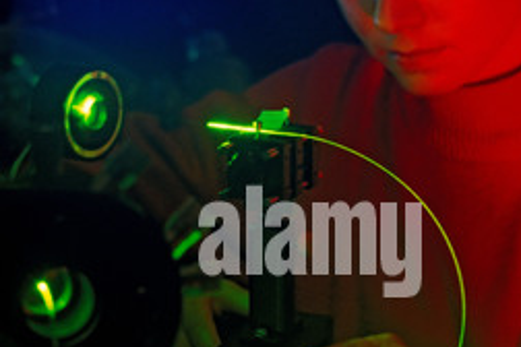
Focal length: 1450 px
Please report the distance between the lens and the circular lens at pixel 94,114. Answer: 32.7 inches
